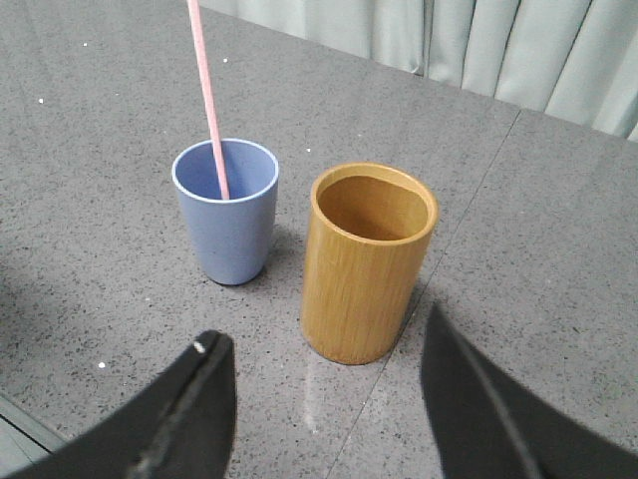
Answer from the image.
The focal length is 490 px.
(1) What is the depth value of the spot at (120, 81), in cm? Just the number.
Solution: 66.1
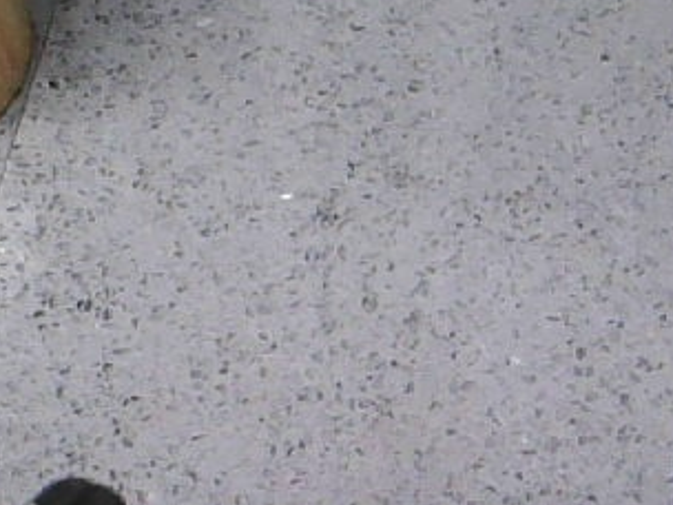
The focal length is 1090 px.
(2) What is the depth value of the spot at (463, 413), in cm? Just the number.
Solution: 25.7
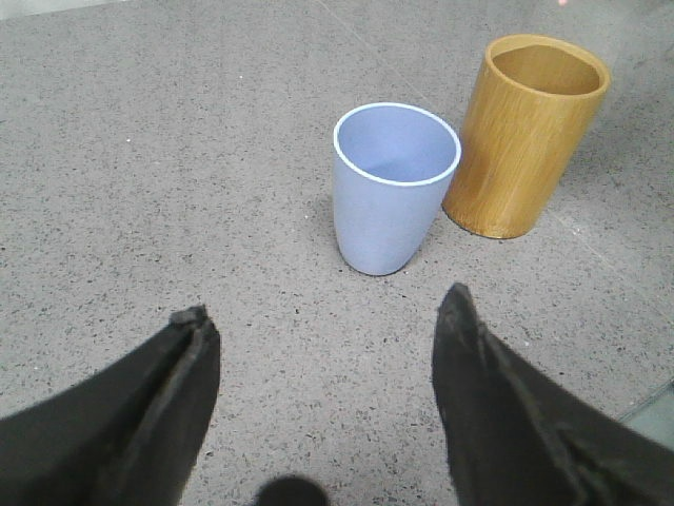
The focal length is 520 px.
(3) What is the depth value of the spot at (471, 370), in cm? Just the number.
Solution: 9.7
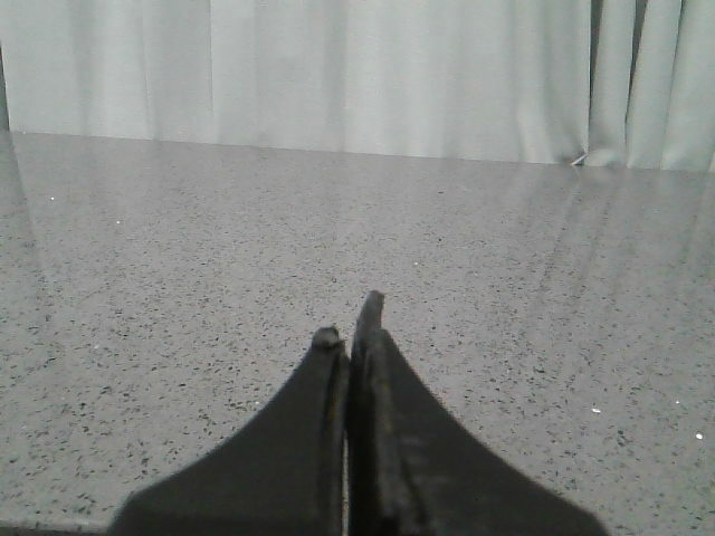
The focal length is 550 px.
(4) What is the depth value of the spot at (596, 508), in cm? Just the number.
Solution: 20.9
